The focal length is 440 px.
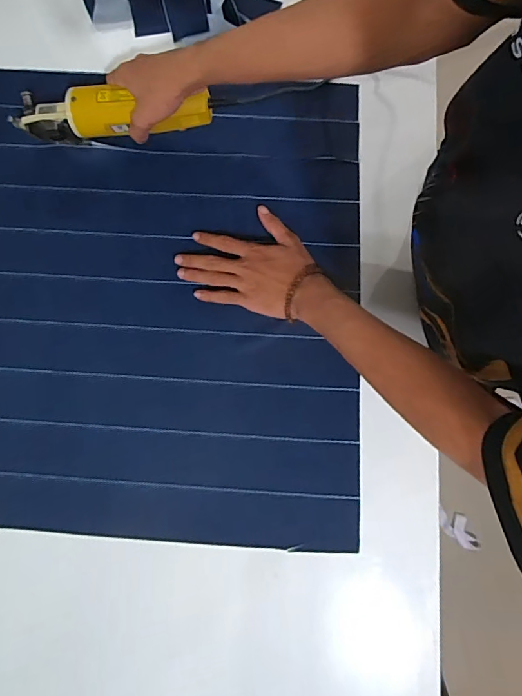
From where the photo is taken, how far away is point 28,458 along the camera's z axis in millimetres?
543

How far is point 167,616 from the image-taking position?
105.8 cm

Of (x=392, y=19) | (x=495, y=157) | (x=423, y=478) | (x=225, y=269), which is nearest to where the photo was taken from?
(x=495, y=157)

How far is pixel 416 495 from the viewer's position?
1.074 m

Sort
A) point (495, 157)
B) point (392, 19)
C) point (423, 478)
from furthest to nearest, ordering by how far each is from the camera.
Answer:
point (423, 478) → point (392, 19) → point (495, 157)

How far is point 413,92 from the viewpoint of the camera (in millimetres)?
549

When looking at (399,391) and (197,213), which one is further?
(197,213)

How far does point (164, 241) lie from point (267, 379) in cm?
21.9

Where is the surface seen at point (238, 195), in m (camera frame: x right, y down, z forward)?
(-0.031, -0.208, 0.563)

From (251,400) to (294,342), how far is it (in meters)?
0.088

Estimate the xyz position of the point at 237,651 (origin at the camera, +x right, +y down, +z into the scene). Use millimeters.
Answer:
(-52, 588, 1033)

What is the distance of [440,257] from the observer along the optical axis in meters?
0.382

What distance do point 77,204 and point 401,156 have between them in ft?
1.489

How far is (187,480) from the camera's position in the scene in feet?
1.814

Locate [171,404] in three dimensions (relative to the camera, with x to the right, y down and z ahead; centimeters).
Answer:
(-11.0, 6.1, 55.8)

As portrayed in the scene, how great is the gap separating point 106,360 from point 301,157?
366 mm

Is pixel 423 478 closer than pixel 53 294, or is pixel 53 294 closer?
pixel 53 294

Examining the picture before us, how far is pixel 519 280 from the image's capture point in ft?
0.930

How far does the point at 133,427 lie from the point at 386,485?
0.734 m

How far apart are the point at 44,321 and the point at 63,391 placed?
9.1 cm

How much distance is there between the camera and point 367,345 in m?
0.455

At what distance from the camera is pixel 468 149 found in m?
0.342

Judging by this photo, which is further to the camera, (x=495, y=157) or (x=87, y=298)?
(x=87, y=298)
